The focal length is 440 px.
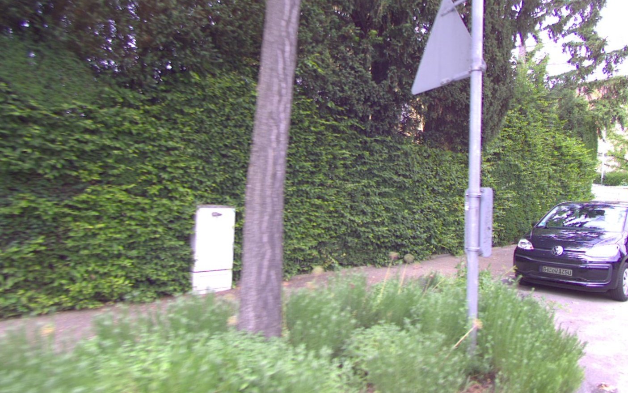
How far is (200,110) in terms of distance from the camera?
5909 mm

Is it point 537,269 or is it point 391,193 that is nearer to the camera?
point 537,269

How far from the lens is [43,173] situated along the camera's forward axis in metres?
4.64

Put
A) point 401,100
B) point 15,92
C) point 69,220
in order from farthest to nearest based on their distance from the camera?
point 401,100
point 69,220
point 15,92

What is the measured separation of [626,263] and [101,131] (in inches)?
297

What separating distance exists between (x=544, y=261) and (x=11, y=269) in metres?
7.23

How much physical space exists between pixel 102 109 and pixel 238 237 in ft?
7.95

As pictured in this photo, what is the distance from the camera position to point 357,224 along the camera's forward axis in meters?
7.90

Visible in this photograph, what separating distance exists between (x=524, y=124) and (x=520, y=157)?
93 cm

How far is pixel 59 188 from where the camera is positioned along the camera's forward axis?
15.7ft

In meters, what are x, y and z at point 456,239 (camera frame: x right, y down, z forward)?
(3.13, 0.92, 9.82)

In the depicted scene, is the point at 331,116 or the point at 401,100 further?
the point at 401,100

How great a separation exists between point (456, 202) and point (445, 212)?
43 cm

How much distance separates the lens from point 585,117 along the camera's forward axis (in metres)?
14.6

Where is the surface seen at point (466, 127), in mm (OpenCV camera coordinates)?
(3225, -1409, 9413)

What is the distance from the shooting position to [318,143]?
717 centimetres

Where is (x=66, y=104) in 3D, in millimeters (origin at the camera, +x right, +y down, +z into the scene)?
(-2628, -937, 4690)

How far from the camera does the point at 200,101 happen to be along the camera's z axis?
594cm

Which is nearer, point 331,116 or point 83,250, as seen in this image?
point 83,250

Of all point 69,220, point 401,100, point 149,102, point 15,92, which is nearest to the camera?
point 15,92

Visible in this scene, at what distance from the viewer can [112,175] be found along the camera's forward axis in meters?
5.09

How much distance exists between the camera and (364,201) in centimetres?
802

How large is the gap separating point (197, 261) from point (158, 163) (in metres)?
1.32
